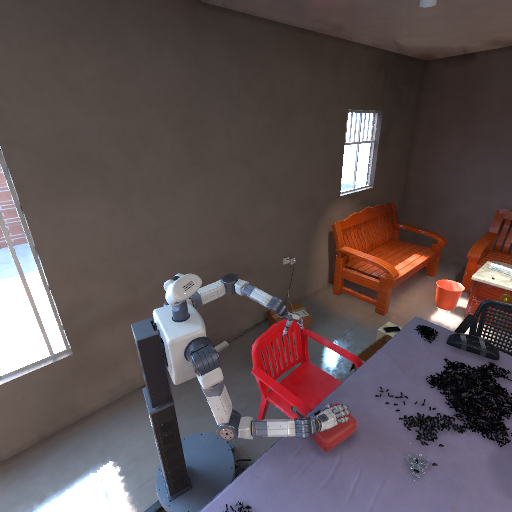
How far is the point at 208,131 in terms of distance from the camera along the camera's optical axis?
2367mm

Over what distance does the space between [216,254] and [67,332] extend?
51.29 inches

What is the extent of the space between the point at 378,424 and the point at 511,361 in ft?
3.375

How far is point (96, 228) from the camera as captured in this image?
203.3cm

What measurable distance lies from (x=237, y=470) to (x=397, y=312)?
2.536 metres

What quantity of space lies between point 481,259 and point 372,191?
167.3cm

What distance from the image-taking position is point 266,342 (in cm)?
203.5

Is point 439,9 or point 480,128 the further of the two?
point 480,128

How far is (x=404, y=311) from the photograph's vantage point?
357.0cm

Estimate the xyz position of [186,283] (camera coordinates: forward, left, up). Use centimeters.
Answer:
(124.6, 29.3, -11.6)

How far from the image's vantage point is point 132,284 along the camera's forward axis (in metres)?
2.317

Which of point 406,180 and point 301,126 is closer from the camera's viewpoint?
point 301,126

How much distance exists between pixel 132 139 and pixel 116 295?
114.4 centimetres

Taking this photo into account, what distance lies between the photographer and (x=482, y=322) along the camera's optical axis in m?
2.365

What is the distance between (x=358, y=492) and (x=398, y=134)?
4.476m

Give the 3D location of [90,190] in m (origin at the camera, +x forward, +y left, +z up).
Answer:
(1.944, 1.087, 0.430)

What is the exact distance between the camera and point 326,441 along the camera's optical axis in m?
1.297

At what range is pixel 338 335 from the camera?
3.198m

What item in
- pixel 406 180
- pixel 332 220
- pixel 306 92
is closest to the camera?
pixel 306 92

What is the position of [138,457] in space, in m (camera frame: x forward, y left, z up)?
(2.061, 0.818, -1.404)

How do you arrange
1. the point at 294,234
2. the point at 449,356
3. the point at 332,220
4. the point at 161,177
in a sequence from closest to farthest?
the point at 449,356
the point at 161,177
the point at 294,234
the point at 332,220

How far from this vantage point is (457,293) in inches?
135.07

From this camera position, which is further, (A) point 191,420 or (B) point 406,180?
(B) point 406,180
